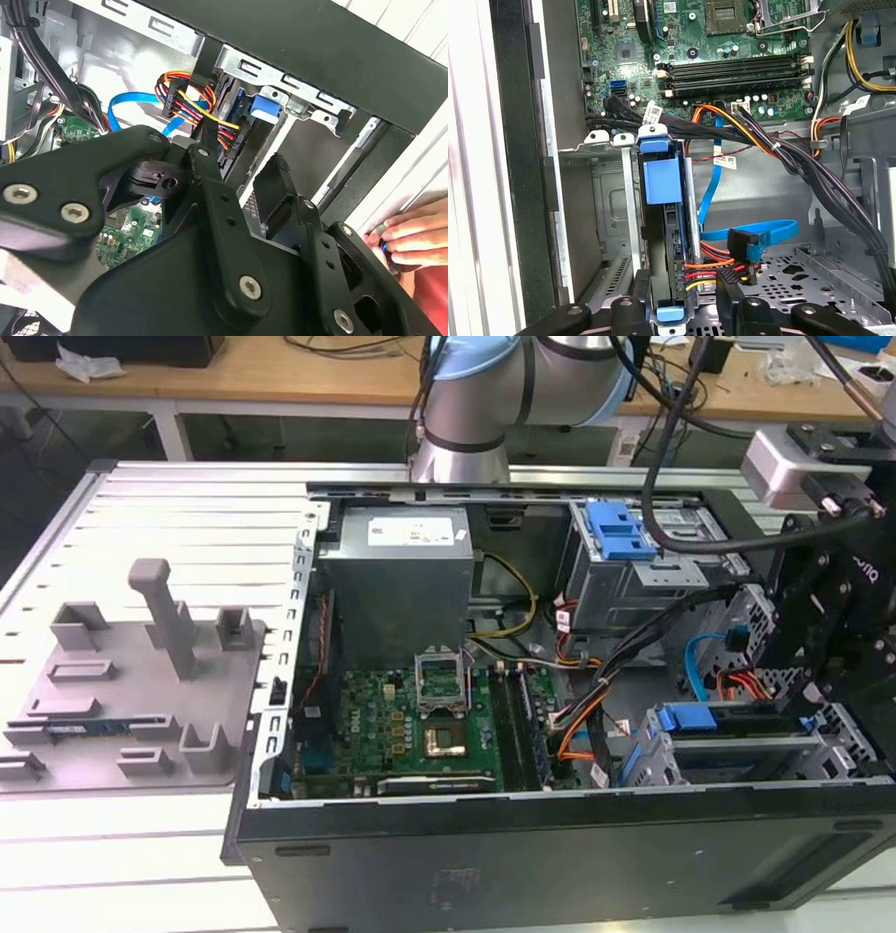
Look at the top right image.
<question>Relative to the camera, is the disk located at (667, 210) nearer than the drive cage located at (598, 210)?</question>
<answer>yep</answer>
<question>How far into the scene is the spot at pixel (584, 329), counting from the camera? I need it in mm. Answer in a sentence.</question>
<answer>The spot at pixel (584, 329) appears at a camera distance of 102 millimeters.</answer>
<question>Which one is less deep in the scene, the spot at pixel (803, 148) or the spot at pixel (770, 299)? Answer in a sentence.</question>
<answer>In the depth comparison of the spot at pixel (803, 148) and the spot at pixel (770, 299), the closer one is the spot at pixel (770, 299).</answer>
<question>Looking at this photo, is the spot at pixel (652, 4) farther from the camera than the spot at pixel (545, 290)?</question>
<answer>yep</answer>
<question>So how far is the disk located at (667, 210) from the drive cage located at (598, 210)? I need it in mm. Answer in a sentence.</question>
<answer>In the real scene, the disk located at (667, 210) and the drive cage located at (598, 210) are separated by 171 millimeters, point to point.</answer>
<question>How far is the spot at pixel (594, 110) from me, looking through this camera? I need it in mm. Answer in a sentence.</question>
<answer>The distance from the camera to the spot at pixel (594, 110) comes out to 312 millimeters.</answer>
<question>Tell me the distance from the viewpoint to the spot at pixel (534, 146). I need it in mm. Answer in a sentence.</question>
<answer>In camera coordinates, the spot at pixel (534, 146) has a depth of 159 millimeters.</answer>
